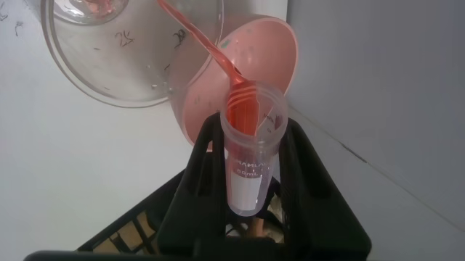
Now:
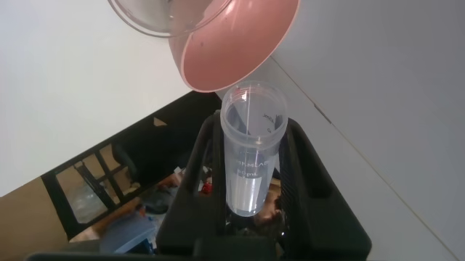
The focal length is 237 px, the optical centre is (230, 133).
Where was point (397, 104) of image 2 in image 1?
[436, 127]
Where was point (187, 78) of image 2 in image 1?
[195, 136]
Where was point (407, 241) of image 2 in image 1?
out of view
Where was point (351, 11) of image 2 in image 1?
[354, 42]
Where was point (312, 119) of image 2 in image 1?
[343, 158]
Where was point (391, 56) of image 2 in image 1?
[412, 78]
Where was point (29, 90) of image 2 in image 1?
[47, 169]
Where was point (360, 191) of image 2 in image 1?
[424, 237]
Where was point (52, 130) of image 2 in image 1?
[73, 205]
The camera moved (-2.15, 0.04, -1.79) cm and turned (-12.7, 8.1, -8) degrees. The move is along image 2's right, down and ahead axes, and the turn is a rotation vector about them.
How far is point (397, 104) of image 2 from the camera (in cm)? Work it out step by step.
In image 1: (436, 127)
Lens distortion: small
With the camera's turn undone = (436, 127) rotated by (12.7, -8.1, 8) degrees = (388, 101)
Disparity in x = 388 - 397 = -9 px, too small to triangulate
Depth: about 29.6 cm
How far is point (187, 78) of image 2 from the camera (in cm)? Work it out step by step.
In image 1: (195, 136)
Lens distortion: small
With the camera's turn undone = (195, 136) rotated by (12.7, -8.1, 8) degrees = (162, 74)
Disparity in x = 162 - 187 = -25 px
Pixels from centre = 162 - 230 = -68 px
Depth = (focal length * move right - pixels from centre * move ahead) / disparity = (237 * (-2.15) - (-68) * (-1.79)) / (-25) = (-509.55 - 121.72) / (-25) = -631.27 / (-25) = 25.3 cm
